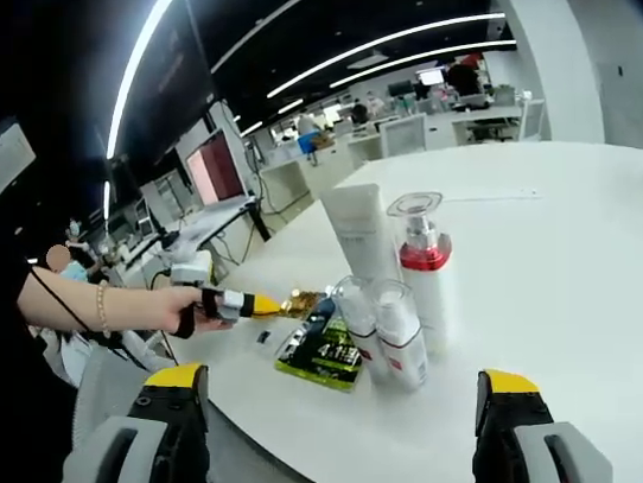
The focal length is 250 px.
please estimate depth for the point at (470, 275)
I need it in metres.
Its depth is about 0.305 m.
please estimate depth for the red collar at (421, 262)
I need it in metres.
Its depth is about 0.175 m.
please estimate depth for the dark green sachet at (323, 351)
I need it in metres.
Its depth is about 0.295 m.
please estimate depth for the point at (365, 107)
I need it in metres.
Its depth is about 4.923 m.
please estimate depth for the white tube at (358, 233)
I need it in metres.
Its depth is about 0.200 m.
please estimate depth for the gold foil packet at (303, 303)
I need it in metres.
Its depth is about 0.408 m.
